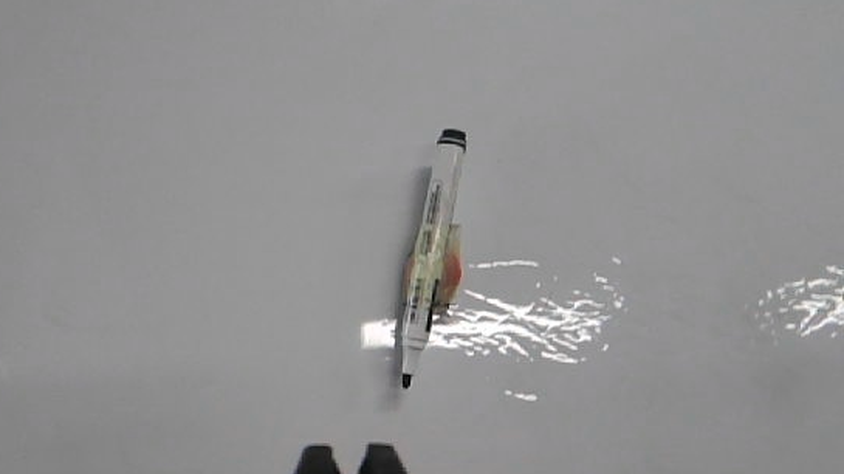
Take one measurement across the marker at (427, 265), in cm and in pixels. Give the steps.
Real span ≈ 13.4 cm
Opposite edges: (408, 386), (450, 128)
Apparent span = √((450 - 408)² + (386 - 128)²) = 261 px
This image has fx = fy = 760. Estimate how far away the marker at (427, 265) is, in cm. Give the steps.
Depth = focal length × real span / apparent span = 760 × 13.4 / 261 = 39.0 cm
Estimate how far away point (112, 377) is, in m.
0.40
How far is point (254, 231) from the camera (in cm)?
41.0
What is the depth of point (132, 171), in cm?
41.1
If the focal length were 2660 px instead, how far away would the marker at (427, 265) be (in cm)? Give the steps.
Depth = focal length × real span / apparent span = 2660 × 13.4 / 261 = 136.6 cm
